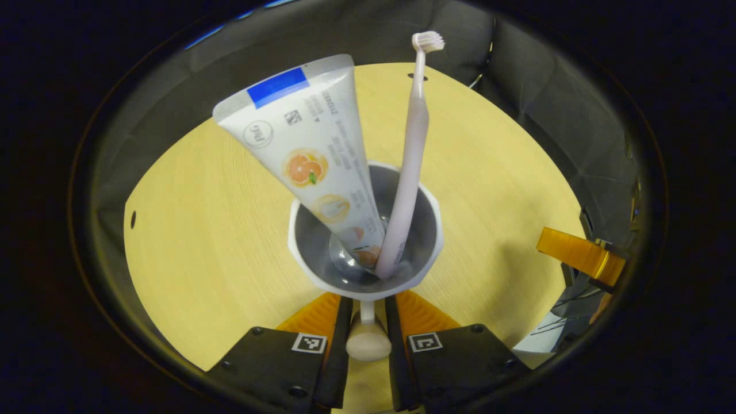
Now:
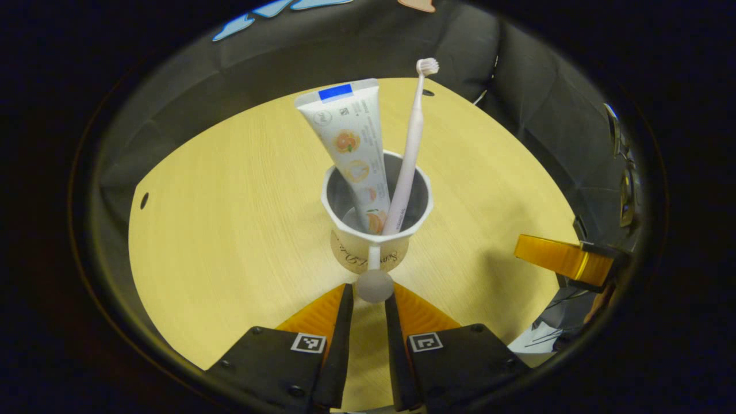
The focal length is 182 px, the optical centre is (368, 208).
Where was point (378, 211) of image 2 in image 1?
[369, 247]
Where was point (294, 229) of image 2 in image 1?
[278, 251]
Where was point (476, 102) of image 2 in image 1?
[472, 86]
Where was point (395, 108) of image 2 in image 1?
[385, 95]
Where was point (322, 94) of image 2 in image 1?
[255, 92]
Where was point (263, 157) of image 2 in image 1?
[239, 165]
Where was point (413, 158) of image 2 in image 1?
[416, 177]
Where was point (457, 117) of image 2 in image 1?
[455, 103]
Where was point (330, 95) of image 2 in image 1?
[268, 92]
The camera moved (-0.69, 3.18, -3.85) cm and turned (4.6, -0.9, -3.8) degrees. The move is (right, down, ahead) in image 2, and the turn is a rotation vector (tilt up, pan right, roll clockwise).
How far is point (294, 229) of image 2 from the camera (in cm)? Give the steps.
Match in image 1: (278, 251)
Lens distortion: too large to triangulate
Depth ≈ 21.9 cm
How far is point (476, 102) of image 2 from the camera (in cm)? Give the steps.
Match in image 1: (472, 86)
Lens distortion: too large to triangulate
Depth ≈ 55.1 cm
